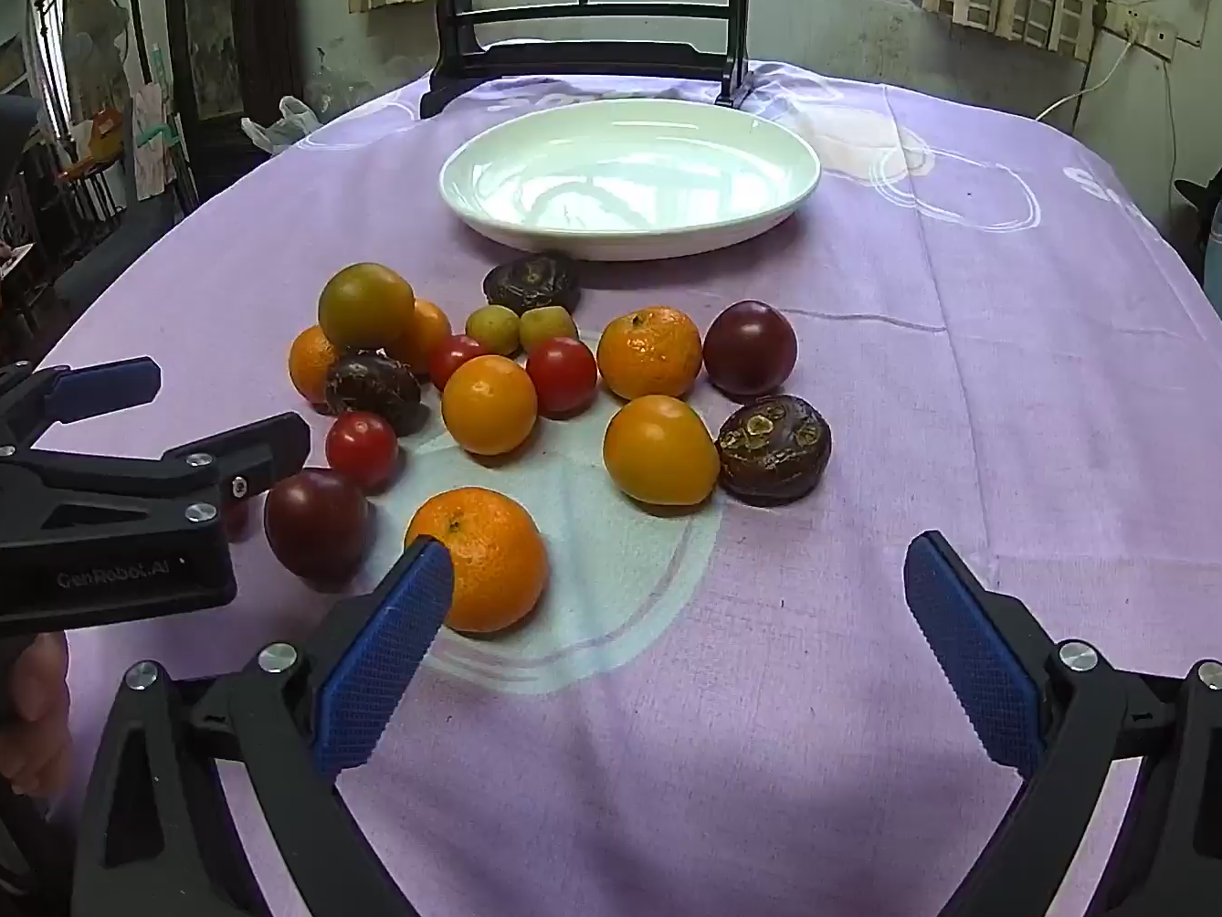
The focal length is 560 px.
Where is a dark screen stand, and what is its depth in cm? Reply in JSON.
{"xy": [467, 65], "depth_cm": 56.8}
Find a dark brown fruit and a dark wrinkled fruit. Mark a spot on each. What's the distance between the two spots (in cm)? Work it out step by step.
Dark brown fruit: at (365, 382), depth ≈ 19.3 cm
Dark wrinkled fruit: at (776, 440), depth ≈ 19.4 cm
Difference across the image ≈ 15.6 cm
Depth difference = 19.4 - 19.3 = 0.1 cm
Straight-line distance = √(difference across the image² + depth difference²) = √(15.6² + 0.1²) = 15.6 cm
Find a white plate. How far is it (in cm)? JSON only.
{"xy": [598, 180], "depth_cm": 37.9}
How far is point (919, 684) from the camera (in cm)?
14.6
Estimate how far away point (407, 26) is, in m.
1.114
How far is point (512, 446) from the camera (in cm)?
20.3
